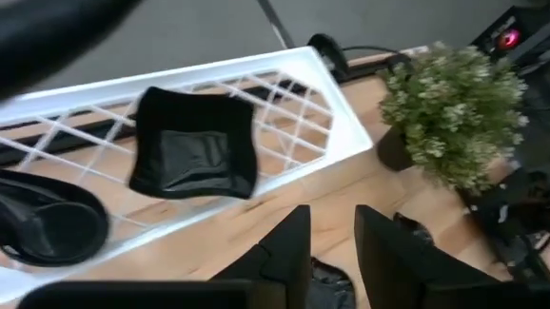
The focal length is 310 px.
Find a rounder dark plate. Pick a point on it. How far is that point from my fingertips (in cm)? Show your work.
Where the fingertips would meet: pixel (335, 221), depth ≈ 11.0 cm
Rounder dark plate: pixel (48, 222), depth ≈ 18.9 cm
Ahead = object depth - fingertip depth = 18.9 - 11.0 = 7.9 cm
Right of the fingertips ≈ -17.0 cm
Down from the fingertips ≈ 1.5 cm
Straight-line distance = √(ahead² + right² + down²) = √(7.9² + (-17.0)² + 1.5²) = 18.8 cm
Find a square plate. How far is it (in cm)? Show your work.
Position in the image: (195, 146)
Opposite edges: (136, 140), (255, 152)
Apparent size = √((255 - 136)² + (152 - 140)²) = 120 px
Real size ≈ 9.0 cm
Distance = focal length · real size / apparent size = 310 · 9.0 / 120 = 23.2 cm
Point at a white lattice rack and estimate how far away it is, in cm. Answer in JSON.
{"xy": [314, 84], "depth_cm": 34.8}
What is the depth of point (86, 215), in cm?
19.8
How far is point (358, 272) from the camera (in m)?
0.434
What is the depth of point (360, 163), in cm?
51.6
